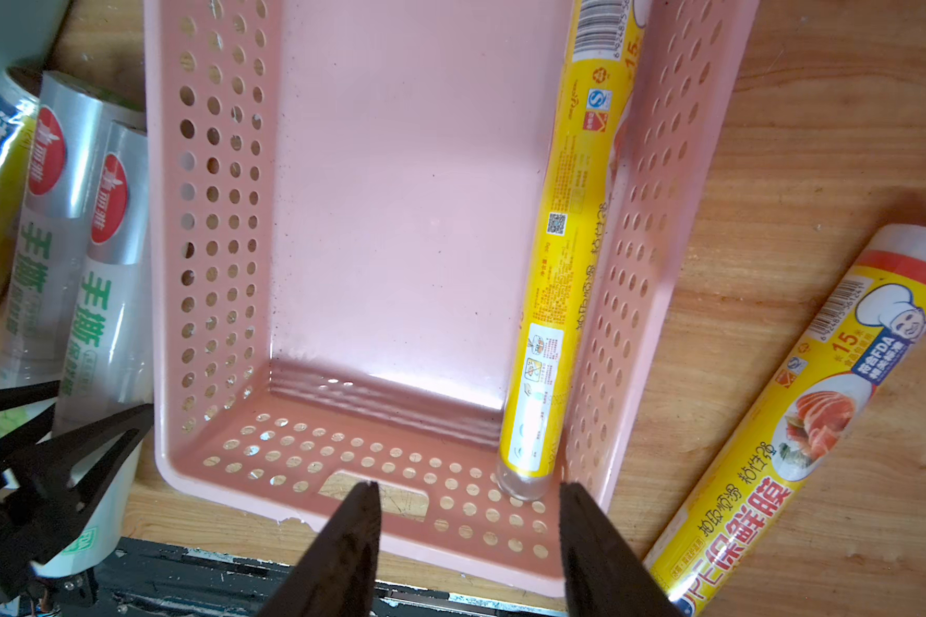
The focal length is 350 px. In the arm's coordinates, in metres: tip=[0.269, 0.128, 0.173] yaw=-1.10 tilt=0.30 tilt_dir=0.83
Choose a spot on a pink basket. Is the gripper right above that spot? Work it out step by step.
Pink basket: at (352, 126)
Going straight down, the gripper lands at: (504, 340)
Error right in the image ≈ -0.105 m
Error up in the image ≈ 0.136 m
Image right, in the arm's axes = (cos(yaw), sin(yaw)) = (cos(-1.10), sin(-1.10)) = (0.454, -0.891)
Image up, in the arm's axes = (-sin(yaw), cos(yaw)) = (0.891, 0.454)
Move = error right × image right + error up × image up = -0.105 × (0.454, -0.891) + 0.136 × (0.891, 0.454) = (0.074, 0.155) m
Goal = tip + move = (0.269, 0.128) + (0.074, 0.155) = (0.343, 0.283) m
Distance to move = √(0.074² + 0.155²) = 0.172 m
Lined up (within 0.02 m)? 0.172 ≥ 0.02, so no
